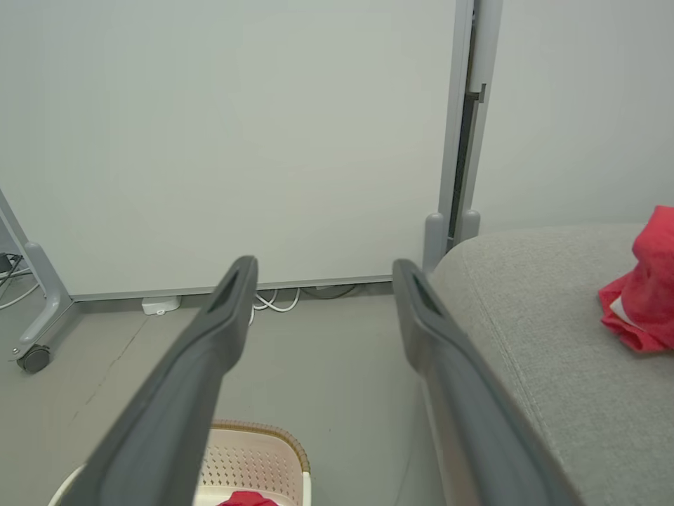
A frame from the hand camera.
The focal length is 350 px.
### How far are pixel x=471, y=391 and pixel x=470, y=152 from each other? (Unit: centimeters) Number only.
71.5

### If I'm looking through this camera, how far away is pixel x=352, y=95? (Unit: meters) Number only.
0.633

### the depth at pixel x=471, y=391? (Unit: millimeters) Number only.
67

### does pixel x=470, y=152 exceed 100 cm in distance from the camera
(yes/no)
No

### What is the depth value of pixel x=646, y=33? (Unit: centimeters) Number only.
57.3

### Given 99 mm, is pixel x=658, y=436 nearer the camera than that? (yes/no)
No

